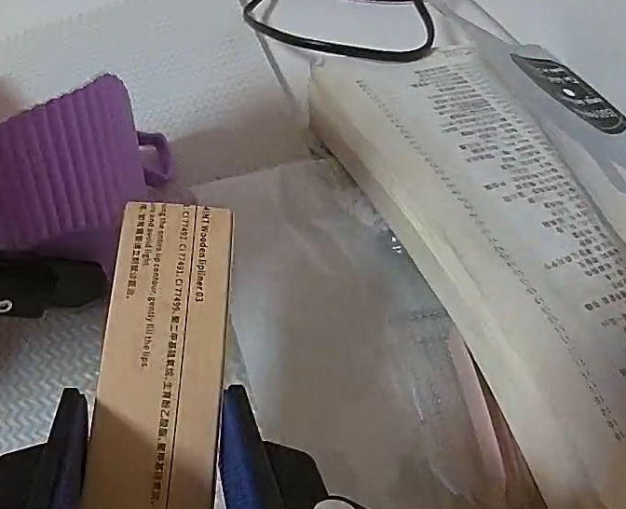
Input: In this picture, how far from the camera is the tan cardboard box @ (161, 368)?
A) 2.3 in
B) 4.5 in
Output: B
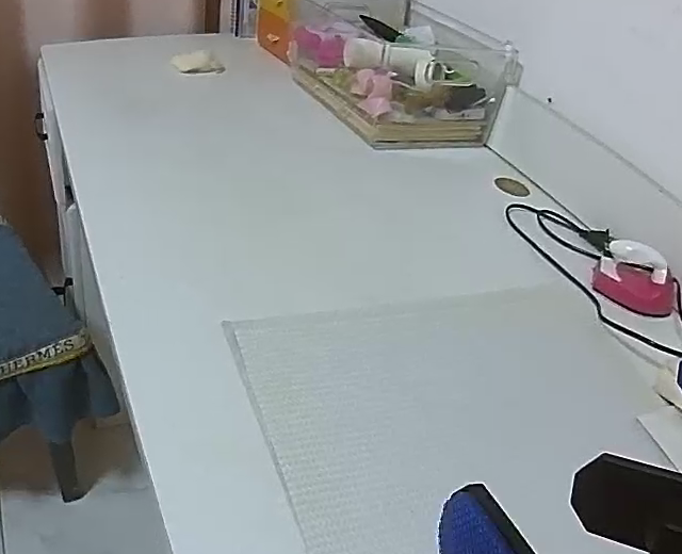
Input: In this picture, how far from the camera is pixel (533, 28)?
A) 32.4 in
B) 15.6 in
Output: A
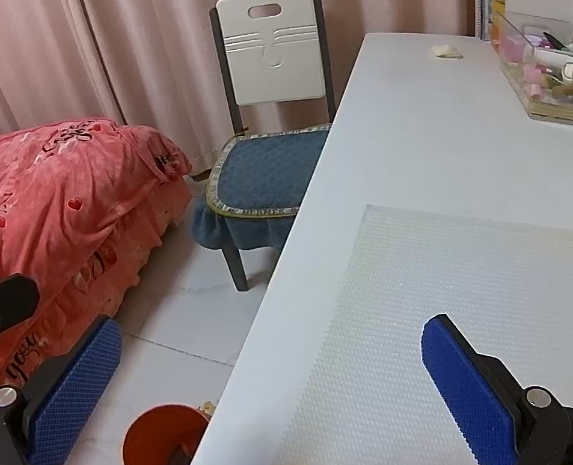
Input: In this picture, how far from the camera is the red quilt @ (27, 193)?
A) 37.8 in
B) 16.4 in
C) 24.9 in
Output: A
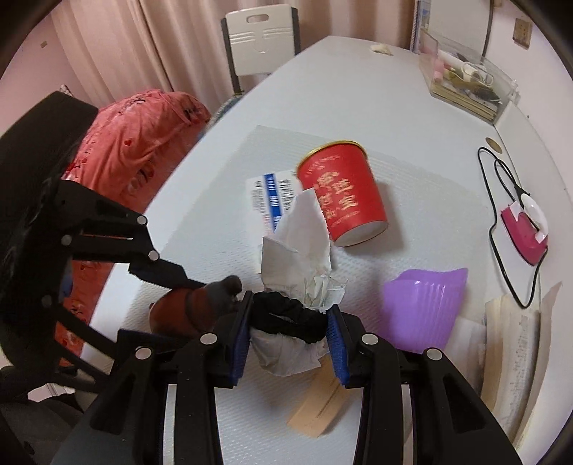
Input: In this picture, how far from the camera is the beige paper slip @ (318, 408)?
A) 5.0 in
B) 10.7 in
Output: A
